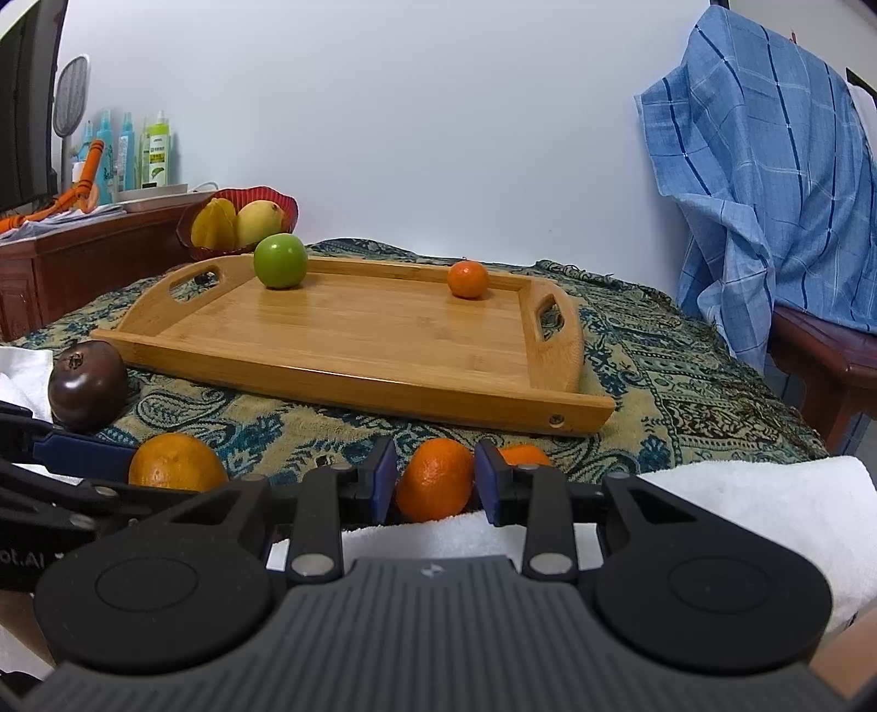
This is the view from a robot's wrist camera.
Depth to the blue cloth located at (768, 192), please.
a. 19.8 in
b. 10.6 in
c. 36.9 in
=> a
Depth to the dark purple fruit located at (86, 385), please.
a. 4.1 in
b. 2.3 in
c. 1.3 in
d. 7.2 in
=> d
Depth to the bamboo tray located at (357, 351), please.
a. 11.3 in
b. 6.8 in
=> a
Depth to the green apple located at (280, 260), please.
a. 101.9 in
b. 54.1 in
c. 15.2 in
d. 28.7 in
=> c
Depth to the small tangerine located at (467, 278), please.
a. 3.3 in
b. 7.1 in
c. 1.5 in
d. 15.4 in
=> d
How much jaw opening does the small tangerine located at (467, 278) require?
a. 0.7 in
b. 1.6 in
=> b
